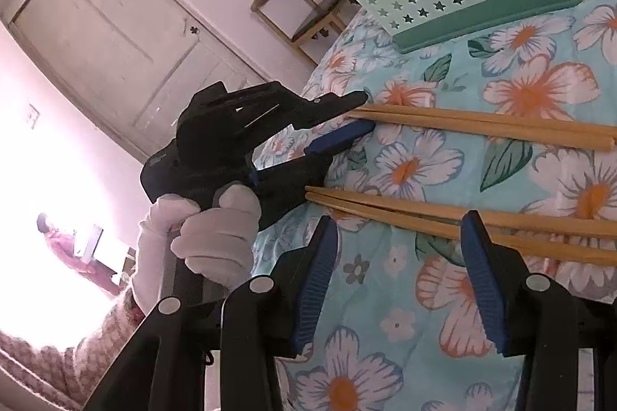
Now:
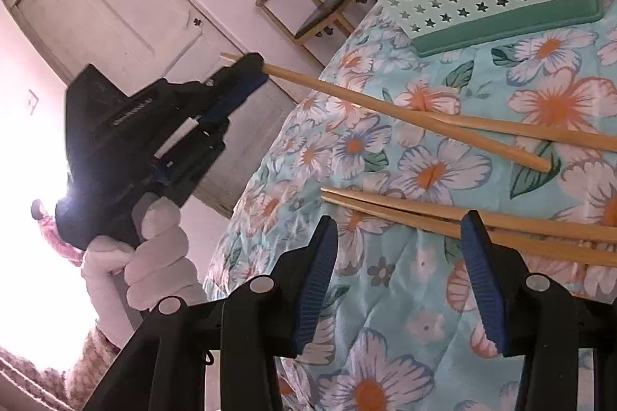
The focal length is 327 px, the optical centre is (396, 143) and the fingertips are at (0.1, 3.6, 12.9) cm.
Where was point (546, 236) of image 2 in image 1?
[517, 230]
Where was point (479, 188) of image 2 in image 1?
[450, 183]
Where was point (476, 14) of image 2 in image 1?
[452, 7]
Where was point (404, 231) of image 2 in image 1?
[379, 228]
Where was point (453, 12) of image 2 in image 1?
[429, 6]
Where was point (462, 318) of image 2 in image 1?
[431, 316]
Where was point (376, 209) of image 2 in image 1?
[355, 208]
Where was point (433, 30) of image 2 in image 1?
[411, 26]
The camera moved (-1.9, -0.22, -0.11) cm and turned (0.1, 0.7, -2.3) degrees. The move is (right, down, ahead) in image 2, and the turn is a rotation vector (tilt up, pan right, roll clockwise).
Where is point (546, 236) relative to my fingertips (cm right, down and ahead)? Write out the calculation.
In image 1: (517, 230)
Lens distortion: too large to triangulate
Estimated depth ≈ 13.0 cm
Right of the camera ≈ 6.7 cm
Down from the camera ≈ 4.1 cm
From the fingertips = (right, down, depth) − fingertips = (6.7, 4.1, 13.0) − (0.1, 3.6, 12.9) = (6.6, 0.5, 0.1) cm
Would closing now pinch that exact spot? no
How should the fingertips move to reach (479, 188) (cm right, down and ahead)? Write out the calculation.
In image 1: (450, 183)
Lens distortion: small
Corrected for the turn = (450, 183) rotated by (-0.1, -0.7, 2.3) degrees = (444, 186)
Shift in x = 444 − 479 = -35 px
Pixels from centre = 444 − 396 = 48 px
Depth = (focal length × move right − pixels from centre × move ahead) ÷ shift = (327 × (-1.9) − 48 × (-0.11)) ÷ (-35) = (-621.3 − (-5.28)) ÷ (-35) = -616.02 ÷ (-35) = 17.6 cm
Right of the camera ≈ 4.6 cm
Down from the camera ≈ 2.5 cm
From the fingertips = (right, down, depth) − fingertips = (4.6, 2.5, 17.6) − (0.1, 3.6, 12.9) = (4.5, -1.1, 4.7) cm
Would closing now pinch that exact spot? no
